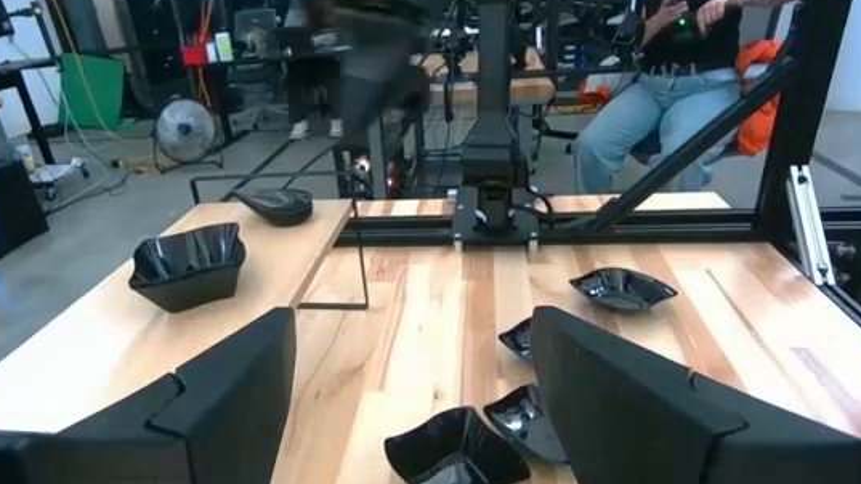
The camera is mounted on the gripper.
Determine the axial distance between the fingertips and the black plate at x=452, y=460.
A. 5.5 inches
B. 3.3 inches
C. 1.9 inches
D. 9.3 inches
D
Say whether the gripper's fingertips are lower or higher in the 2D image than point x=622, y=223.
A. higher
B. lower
B
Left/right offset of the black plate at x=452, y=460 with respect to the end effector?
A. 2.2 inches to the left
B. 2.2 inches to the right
B
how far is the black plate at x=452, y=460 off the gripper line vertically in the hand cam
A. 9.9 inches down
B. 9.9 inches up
A
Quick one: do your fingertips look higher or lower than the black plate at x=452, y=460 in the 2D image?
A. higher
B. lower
A
